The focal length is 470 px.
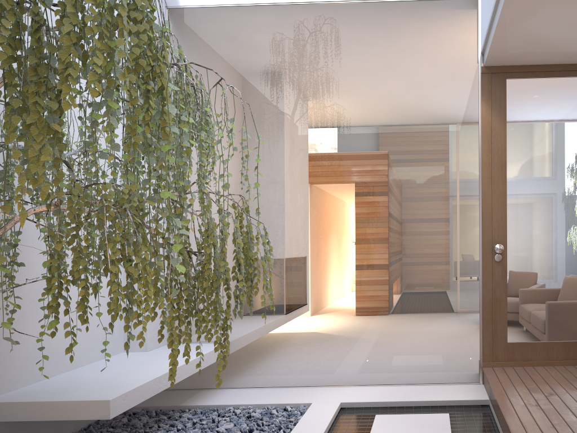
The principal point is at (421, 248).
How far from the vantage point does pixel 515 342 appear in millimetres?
3886

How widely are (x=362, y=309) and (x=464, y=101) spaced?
1883 millimetres

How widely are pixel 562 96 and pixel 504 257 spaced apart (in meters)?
1.39

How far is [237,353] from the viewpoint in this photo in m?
3.92

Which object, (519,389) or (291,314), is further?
(291,314)

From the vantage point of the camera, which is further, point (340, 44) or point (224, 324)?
point (340, 44)

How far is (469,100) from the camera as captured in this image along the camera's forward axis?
3.88 meters

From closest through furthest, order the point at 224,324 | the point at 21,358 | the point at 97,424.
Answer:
the point at 224,324, the point at 21,358, the point at 97,424

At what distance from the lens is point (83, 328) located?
3217mm

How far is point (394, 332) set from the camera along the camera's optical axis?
12.8 feet

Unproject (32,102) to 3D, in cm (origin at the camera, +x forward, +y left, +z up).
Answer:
(108, 89, 33)

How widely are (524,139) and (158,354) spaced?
3.25 metres

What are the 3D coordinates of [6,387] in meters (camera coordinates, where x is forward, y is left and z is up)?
(2.63, 2.29, -0.77)

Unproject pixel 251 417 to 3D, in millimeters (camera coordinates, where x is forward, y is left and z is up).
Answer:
(3364, 1190, -1199)

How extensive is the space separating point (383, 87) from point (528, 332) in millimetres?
2352

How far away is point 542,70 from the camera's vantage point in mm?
3856

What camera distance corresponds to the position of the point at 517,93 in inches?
153

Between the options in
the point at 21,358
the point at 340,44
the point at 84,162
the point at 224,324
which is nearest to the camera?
the point at 84,162

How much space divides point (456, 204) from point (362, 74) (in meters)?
1.33

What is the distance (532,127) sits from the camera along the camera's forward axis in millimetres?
3880

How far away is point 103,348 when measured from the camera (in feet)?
11.2

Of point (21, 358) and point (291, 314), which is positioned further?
point (291, 314)

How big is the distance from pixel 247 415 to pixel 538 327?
2.32 meters
